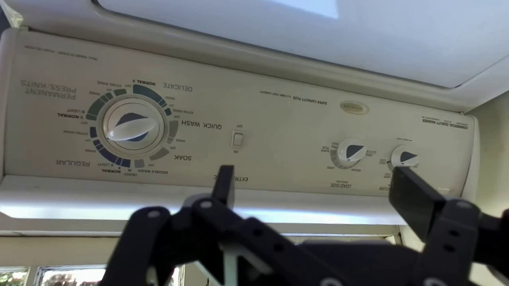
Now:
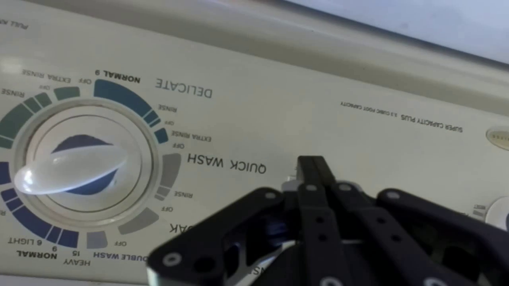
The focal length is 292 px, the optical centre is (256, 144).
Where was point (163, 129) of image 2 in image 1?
[168, 108]
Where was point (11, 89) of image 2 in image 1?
[93, 91]
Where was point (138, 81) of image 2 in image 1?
[154, 84]
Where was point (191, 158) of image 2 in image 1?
[183, 122]
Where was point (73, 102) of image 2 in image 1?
[123, 96]
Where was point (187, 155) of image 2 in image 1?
[181, 121]
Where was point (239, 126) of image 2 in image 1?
[207, 105]
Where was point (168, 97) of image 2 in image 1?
[169, 92]
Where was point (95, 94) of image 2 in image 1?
[134, 92]
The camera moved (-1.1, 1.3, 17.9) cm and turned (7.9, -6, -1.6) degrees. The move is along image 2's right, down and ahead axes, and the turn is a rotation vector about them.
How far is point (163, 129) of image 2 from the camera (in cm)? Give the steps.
Match in image 1: (168, 108)
Lens distortion: small
Without the rotation = (168, 108) rotated by (-7.9, 6, 1.6) degrees = (201, 147)
Parallax in x = 201 - 163 = 38 px
Pixels from centre = 201 - 256 = -55 px
Depth = (focal length · move right - pixels from centre · move ahead) / parallax = (292 · (-1.1) - (-55) · 17.9) / 38 = (-321.2 - (-984.5)) / 38 = 663.3 / 38 = 17.5 cm
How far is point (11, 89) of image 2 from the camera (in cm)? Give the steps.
Match in image 1: (93, 91)
Lens distortion: small
Without the rotation = (93, 91) rotated by (-7.9, 6, 1.6) degrees = (134, 130)
Parallax in x = 134 - 11 = 123 px
Pixels from centre = 134 - 256 = -122 px
Depth = (focal length · move right - pixels from centre · move ahead) / parallax = (292 · (-1.1) - (-122) · 17.9) / 123 = (-321.2 - (-2183.8)) / 123 = 1862.6 / 123 = 15.1 cm
